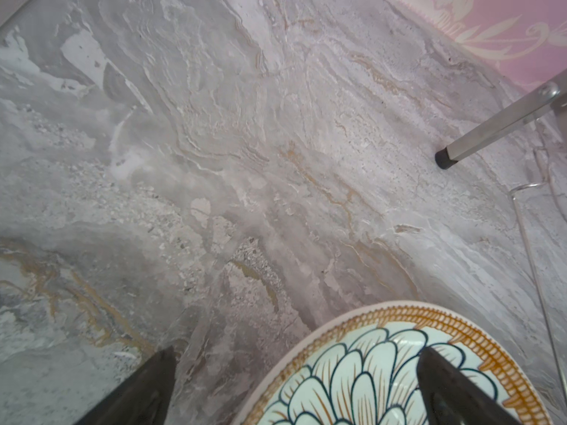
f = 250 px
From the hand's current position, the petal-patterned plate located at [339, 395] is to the right.
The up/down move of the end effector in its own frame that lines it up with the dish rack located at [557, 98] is 3 inches up.
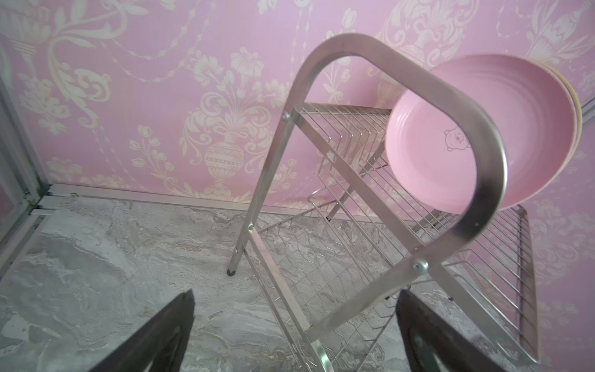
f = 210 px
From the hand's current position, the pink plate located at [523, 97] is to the right.
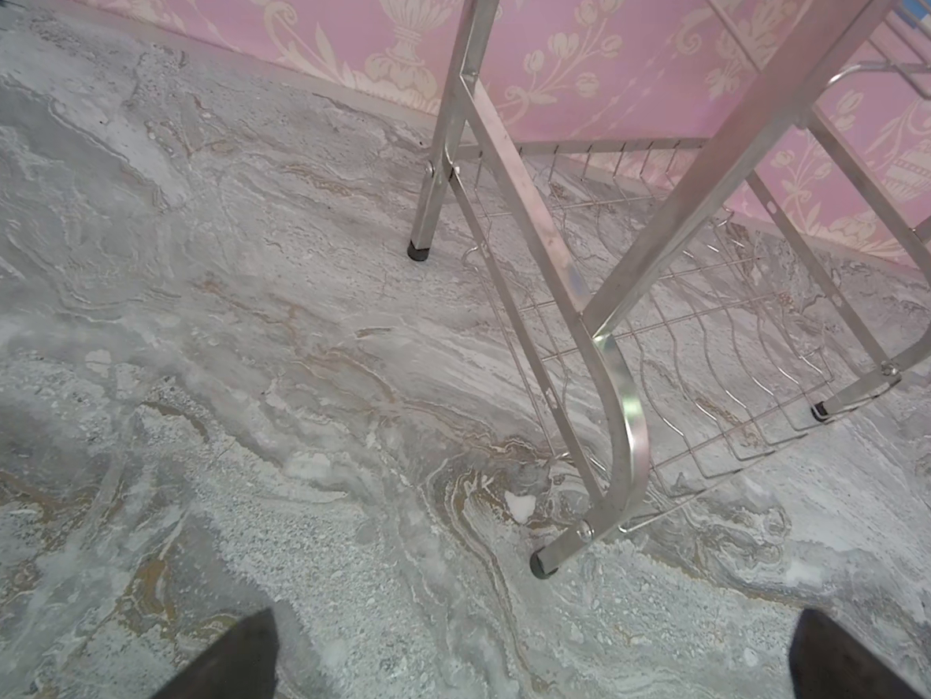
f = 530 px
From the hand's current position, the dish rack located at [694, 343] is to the right.
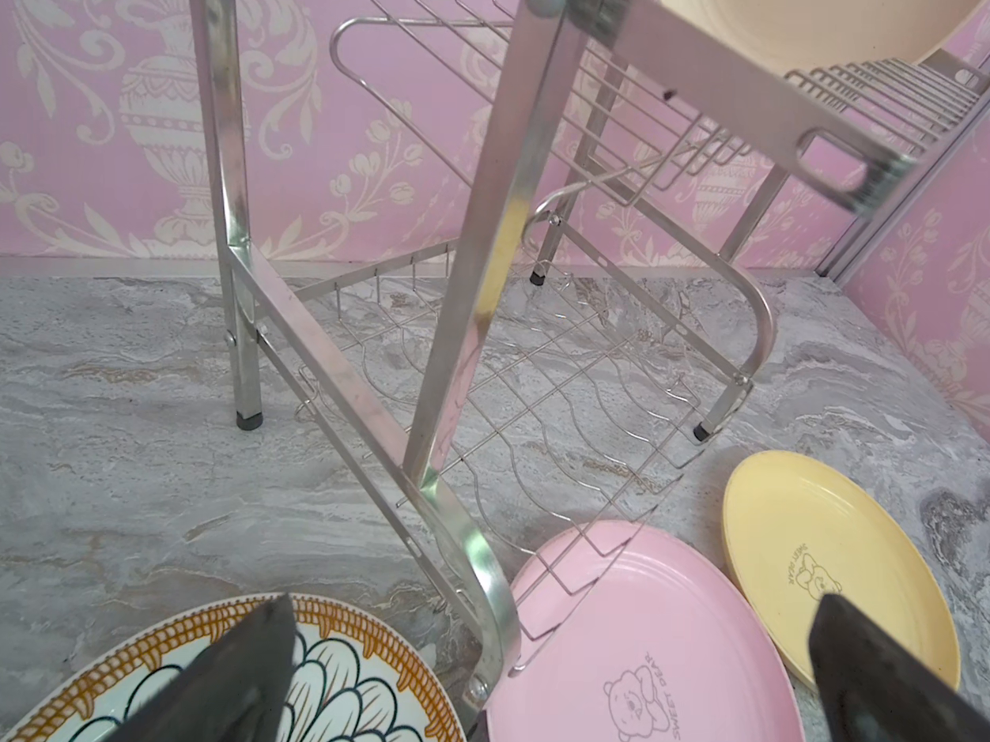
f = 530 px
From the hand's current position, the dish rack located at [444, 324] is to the left.
